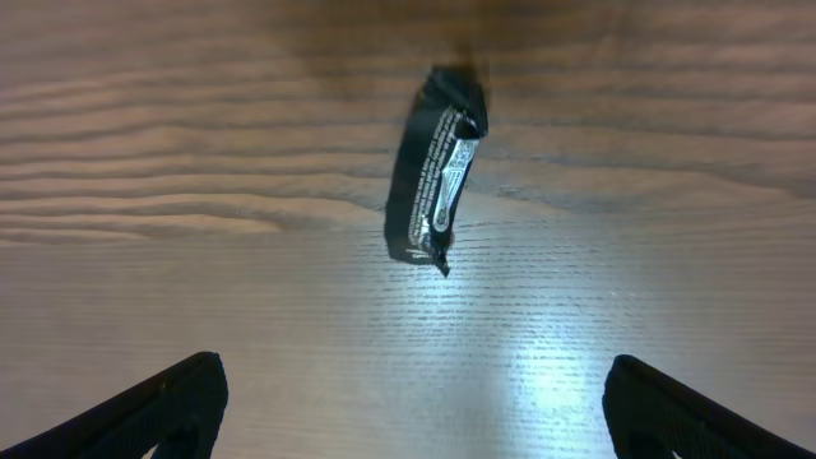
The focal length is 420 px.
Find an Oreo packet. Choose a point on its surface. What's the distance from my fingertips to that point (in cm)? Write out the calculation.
Where the fingertips would meet: at (406, 377), depth ≈ 9.5 cm
Oreo packet: at (446, 128), depth ≈ 15.3 cm
Forward = object depth - fingertip depth = 15.3 - 9.5 = 5.8 cm
Right of the fingertips ≈ 1.4 cm
Down from the fingertips ≈ -7.2 cm
Straight-line distance = √(forward² + right² + down²) = √(5.8² + 1.4² + (-7.2)²) = 9.4 cm
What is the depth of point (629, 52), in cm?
15.5
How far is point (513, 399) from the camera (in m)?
0.22
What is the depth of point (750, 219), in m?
0.17
